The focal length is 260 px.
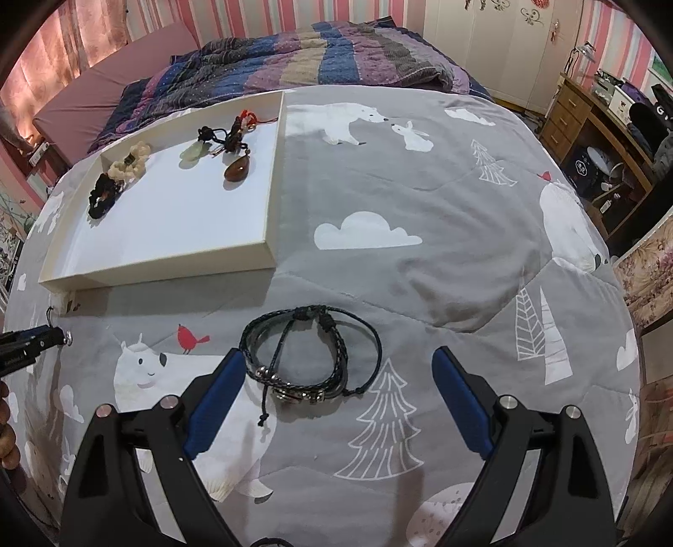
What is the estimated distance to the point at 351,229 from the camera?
0.651 feet

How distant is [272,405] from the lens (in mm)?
144

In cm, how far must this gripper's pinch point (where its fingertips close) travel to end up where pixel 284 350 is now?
4.7

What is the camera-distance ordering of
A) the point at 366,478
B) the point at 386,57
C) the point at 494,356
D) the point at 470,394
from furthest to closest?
1. the point at 386,57
2. the point at 494,356
3. the point at 366,478
4. the point at 470,394

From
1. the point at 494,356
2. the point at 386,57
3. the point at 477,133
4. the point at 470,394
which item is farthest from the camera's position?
the point at 386,57

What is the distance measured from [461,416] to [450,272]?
0.395ft

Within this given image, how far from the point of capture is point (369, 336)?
16.2 centimetres

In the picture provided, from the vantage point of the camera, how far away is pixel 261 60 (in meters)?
0.992

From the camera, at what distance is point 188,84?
96.1 cm

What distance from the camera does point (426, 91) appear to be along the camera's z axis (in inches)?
12.47

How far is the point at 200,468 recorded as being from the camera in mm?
121

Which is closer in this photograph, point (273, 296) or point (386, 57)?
point (273, 296)

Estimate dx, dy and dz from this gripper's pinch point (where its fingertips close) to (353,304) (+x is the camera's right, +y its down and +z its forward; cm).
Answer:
(1.0, -1.8, 4.3)

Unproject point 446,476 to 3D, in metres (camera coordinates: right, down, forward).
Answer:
(0.070, 0.127, 0.118)

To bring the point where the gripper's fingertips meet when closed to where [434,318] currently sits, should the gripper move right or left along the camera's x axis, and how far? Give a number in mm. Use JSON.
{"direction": "right", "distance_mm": 64}

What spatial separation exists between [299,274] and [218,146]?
206mm

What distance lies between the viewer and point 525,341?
15.4cm

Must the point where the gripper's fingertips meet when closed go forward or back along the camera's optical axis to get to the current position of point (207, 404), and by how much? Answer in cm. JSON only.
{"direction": "back", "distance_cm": 5.4}

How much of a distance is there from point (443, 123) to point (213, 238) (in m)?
0.296

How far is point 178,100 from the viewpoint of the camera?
851mm

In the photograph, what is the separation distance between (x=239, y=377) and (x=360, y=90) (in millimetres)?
390

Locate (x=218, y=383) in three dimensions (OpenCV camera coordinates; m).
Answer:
(-0.046, 0.041, 0.087)

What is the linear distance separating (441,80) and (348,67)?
1.267 feet

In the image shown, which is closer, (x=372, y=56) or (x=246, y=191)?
(x=246, y=191)

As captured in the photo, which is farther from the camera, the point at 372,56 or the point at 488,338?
the point at 372,56

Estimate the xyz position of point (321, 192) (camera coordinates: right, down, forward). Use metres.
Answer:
(-0.013, -0.072, 0.216)

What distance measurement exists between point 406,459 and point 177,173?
34.7cm
